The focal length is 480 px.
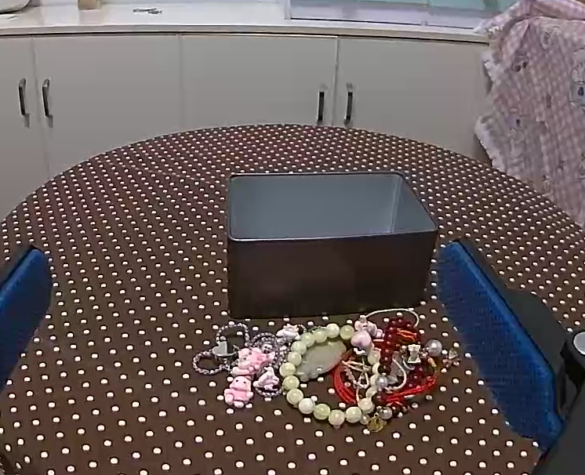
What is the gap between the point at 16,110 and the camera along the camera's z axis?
106.7 centimetres

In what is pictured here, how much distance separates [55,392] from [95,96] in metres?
0.980

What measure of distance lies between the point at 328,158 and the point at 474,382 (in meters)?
0.348

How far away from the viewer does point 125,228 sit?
41.8 centimetres

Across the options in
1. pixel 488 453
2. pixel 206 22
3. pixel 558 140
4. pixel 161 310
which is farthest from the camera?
pixel 206 22

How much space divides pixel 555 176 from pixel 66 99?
1.182 m

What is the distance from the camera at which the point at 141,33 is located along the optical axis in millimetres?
1001

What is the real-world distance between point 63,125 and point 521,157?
1163 millimetres

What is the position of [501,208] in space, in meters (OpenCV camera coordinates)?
(0.219, -0.021, 0.477)

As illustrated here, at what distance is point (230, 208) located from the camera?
13.06 inches

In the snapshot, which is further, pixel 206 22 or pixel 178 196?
pixel 206 22

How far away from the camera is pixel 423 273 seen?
1.102ft

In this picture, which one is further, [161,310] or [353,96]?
[353,96]

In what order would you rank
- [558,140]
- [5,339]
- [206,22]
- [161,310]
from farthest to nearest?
[206,22], [558,140], [161,310], [5,339]

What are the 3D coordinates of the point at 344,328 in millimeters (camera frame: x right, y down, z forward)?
(34, 60, 308)

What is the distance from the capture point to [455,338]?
0.326 m

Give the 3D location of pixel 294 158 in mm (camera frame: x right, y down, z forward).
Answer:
(2, -93, 566)

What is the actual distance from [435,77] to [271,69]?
16.26 inches

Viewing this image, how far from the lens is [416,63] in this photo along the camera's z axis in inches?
43.39

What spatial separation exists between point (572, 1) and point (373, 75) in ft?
1.956

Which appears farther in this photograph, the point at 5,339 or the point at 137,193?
the point at 137,193

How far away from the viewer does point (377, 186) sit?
1.218ft

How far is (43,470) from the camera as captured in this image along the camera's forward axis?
8.34 inches
